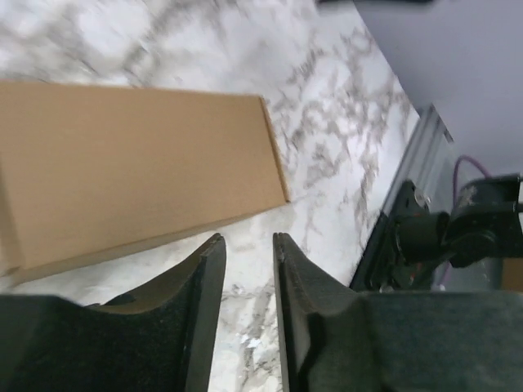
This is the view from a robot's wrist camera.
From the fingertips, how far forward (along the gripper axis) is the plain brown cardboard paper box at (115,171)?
4.4 centimetres
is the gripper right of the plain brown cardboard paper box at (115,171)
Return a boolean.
true
